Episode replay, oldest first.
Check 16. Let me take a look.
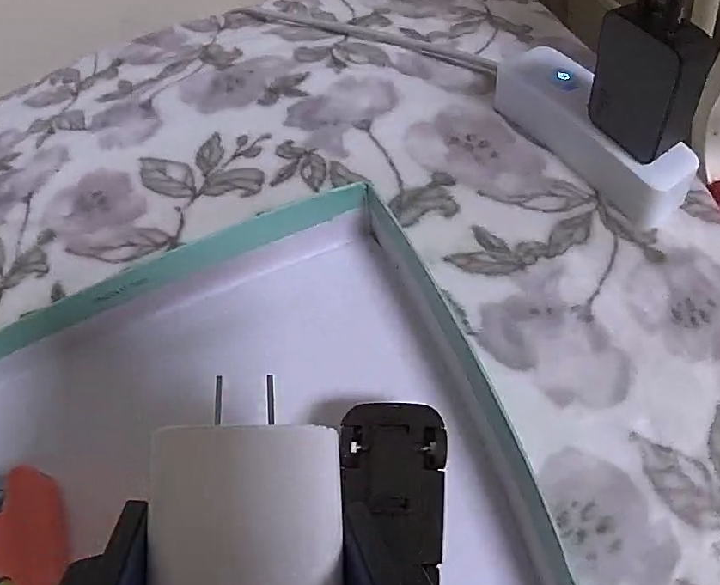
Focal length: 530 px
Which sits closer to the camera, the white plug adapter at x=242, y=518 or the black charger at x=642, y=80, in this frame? Pretty sure it's the white plug adapter.
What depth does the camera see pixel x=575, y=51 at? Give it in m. 0.327 m, roughly.
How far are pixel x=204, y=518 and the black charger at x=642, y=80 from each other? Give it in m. Roughly 0.228 m.
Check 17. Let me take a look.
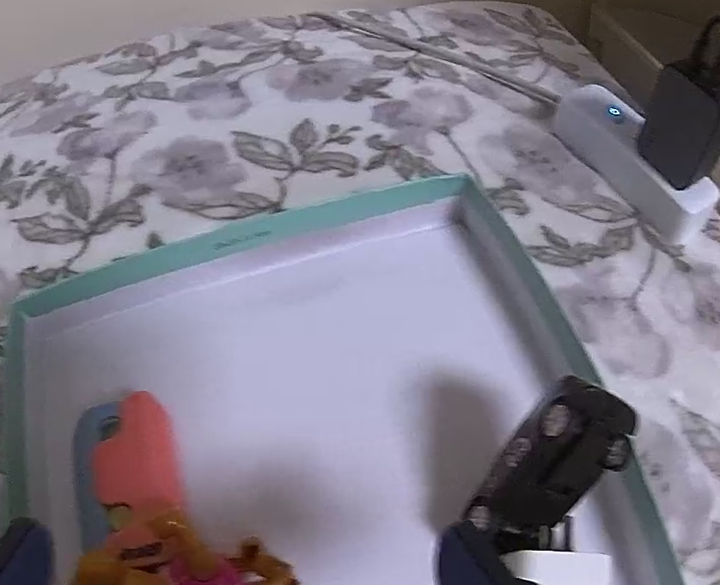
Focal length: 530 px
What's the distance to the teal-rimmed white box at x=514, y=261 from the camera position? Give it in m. The teal-rimmed white box at x=514, y=261 sits about 0.233 m away.
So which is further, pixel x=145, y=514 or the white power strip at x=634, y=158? The white power strip at x=634, y=158 lies farther out.
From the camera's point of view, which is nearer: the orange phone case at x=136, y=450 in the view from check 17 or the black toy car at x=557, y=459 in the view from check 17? It's the black toy car.
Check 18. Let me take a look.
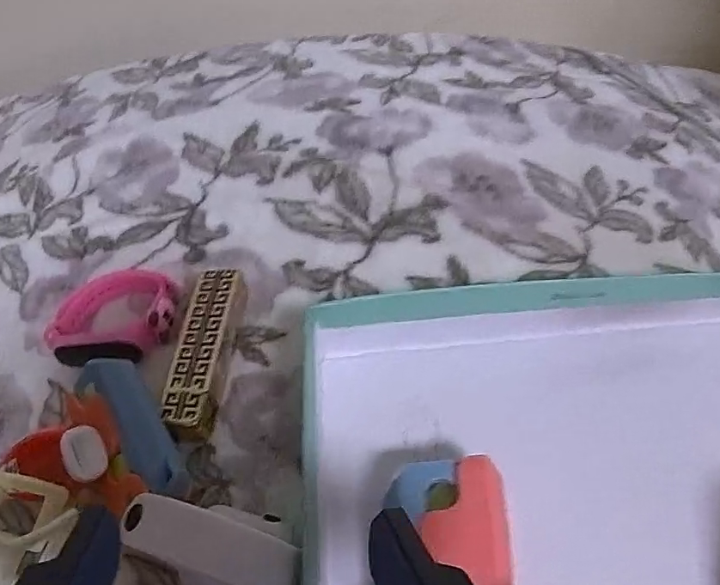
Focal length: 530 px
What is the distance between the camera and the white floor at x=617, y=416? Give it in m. It's 0.195 m away.
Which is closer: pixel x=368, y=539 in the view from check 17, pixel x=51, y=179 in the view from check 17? It's pixel x=368, y=539 in the view from check 17.
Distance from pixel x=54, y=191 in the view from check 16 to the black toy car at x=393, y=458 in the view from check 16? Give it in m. ~0.263 m
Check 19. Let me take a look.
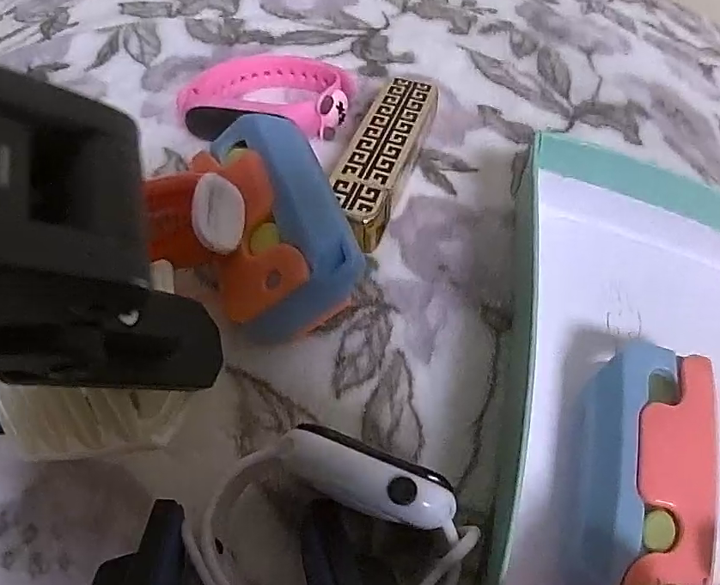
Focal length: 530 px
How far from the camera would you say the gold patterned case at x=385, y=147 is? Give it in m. It's 0.173 m away.
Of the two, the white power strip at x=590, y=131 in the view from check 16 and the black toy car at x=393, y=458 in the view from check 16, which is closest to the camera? The black toy car, I think.
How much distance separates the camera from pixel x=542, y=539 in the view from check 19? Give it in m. About 0.117 m from the camera.
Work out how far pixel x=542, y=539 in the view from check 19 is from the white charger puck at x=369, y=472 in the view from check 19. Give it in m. Around 0.054 m, point to point.
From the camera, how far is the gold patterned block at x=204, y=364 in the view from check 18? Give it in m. Looks like 0.205 m.
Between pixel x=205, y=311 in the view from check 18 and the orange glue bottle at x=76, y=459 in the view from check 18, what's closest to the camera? I'd say the orange glue bottle at x=76, y=459 in the view from check 18.
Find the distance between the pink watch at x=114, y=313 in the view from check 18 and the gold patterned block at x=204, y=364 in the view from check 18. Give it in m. Close to 0.074 m.
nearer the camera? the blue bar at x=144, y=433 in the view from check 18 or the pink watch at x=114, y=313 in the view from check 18 Going with the blue bar.
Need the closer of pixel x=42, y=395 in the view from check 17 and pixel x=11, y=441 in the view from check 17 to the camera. Closer: pixel x=11, y=441 in the view from check 17
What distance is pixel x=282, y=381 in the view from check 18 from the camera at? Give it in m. Its depth is about 0.214 m.
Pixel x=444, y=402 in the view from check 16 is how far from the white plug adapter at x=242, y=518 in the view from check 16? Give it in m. About 0.110 m apart.
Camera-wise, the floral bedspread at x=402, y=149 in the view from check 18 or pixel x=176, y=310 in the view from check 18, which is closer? I'd say pixel x=176, y=310 in the view from check 18.
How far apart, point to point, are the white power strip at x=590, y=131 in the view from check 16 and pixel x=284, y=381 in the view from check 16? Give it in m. It's about 0.188 m.
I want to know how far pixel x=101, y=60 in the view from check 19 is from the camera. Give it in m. I'd say 0.237 m.
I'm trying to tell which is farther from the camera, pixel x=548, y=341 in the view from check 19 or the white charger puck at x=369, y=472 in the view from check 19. Pixel x=548, y=341 in the view from check 19 is further away.
